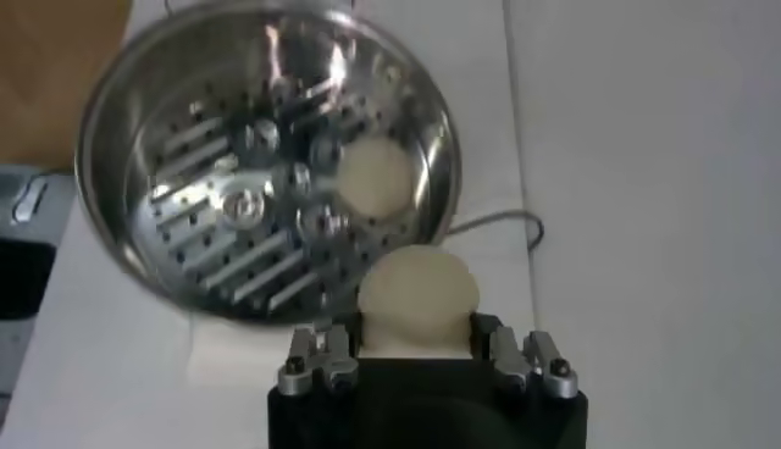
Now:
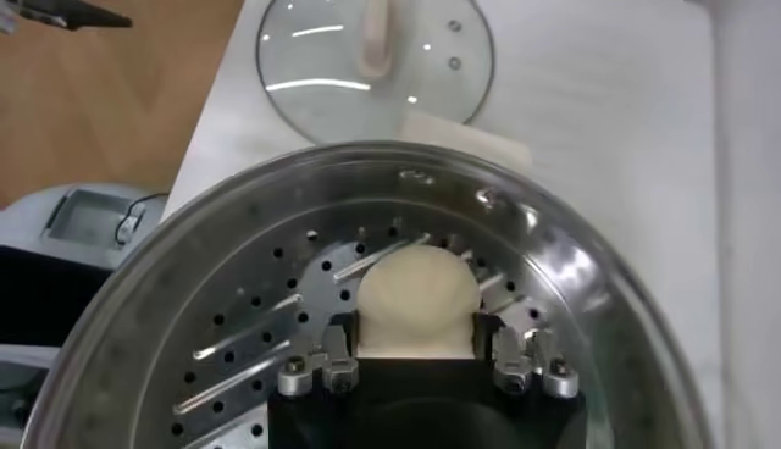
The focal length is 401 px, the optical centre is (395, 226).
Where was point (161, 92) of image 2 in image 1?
[42, 81]
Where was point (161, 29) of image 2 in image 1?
[31, 18]
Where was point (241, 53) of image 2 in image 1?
out of view
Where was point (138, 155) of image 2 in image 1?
[23, 145]
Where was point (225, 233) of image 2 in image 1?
[173, 61]
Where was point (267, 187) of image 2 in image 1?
[200, 24]
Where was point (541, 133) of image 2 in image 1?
hidden
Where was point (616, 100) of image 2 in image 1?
[440, 29]
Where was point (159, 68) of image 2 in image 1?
[35, 58]
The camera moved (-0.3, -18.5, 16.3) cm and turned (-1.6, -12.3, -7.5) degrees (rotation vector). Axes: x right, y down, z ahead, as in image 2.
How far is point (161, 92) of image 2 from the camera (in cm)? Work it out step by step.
Match in image 1: (42, 81)
Lens distortion: small
Corrected for the turn = (42, 81) rotated by (1.6, 12.3, 7.5) degrees = (188, 55)
Shift in y = 55 - 92 = -37 px
Pixels from centre = 55 - 226 = -171 px
Depth = (focal length * move down - pixels from centre * move ahead) / shift = (401 * (-18.5) - (-171) * 16.3) / (-37) = (-7418.5 - (-2787.3)) / (-37) = -4631.2 / (-37) = 125.2 cm
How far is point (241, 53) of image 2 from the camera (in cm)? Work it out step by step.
Match in image 1: out of view, so can't triangulate
Depth ~ 47.6 cm
